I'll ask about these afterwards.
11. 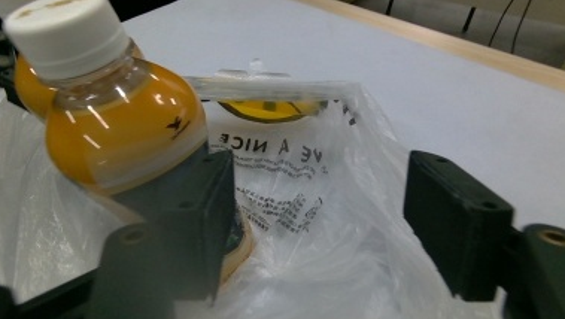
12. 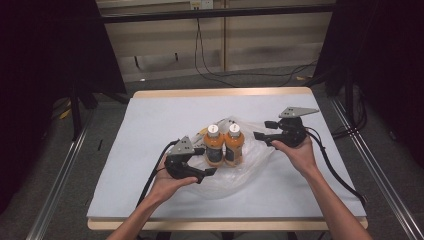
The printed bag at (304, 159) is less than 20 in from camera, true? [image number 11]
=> yep
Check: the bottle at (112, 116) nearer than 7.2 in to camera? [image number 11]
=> yep
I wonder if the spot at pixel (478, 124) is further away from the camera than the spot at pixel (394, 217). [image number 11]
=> yep
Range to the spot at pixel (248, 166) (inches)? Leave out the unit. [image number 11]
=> 10.4
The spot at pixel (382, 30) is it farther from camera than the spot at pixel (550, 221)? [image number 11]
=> yep
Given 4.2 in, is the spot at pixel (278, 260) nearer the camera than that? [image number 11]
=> nope
